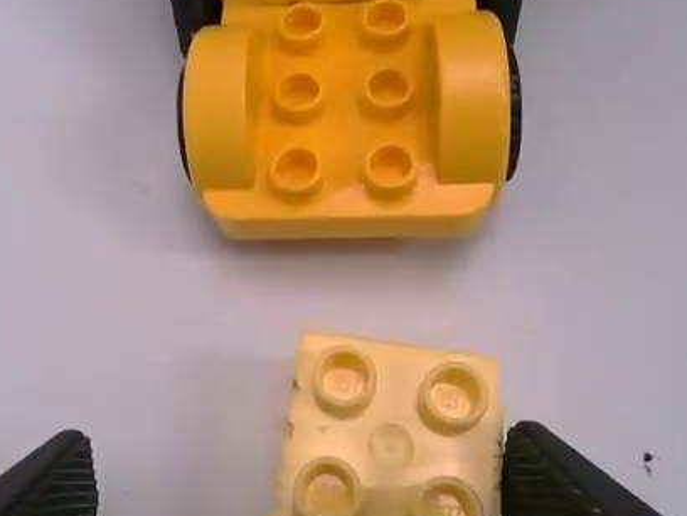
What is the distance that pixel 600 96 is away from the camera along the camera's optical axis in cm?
15.1

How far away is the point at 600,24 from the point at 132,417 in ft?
0.453

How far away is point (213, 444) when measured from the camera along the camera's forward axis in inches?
4.66

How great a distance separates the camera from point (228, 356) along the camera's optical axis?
12.5 cm

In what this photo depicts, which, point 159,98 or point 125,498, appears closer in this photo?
point 125,498

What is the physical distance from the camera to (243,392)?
12.2cm

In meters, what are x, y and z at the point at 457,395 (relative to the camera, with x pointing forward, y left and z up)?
(0.102, -0.017, -0.021)

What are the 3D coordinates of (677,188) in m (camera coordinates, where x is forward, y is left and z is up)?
(0.142, -0.070, 0.015)

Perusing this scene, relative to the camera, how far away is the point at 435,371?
102mm

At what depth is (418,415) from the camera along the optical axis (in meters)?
0.100

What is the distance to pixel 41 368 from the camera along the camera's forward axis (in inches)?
4.85

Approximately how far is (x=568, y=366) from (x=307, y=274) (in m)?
0.052

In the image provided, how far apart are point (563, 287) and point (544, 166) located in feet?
0.091

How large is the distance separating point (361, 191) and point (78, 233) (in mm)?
63

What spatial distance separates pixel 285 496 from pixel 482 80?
0.073 meters

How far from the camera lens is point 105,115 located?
148mm

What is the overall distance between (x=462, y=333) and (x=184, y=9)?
0.283 ft

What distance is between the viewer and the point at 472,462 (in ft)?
0.320

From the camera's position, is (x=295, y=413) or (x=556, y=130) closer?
(x=295, y=413)

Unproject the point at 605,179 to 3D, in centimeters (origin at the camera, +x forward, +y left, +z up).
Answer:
(14.2, -5.5, 1.7)

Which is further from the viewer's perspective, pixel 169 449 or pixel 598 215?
pixel 598 215
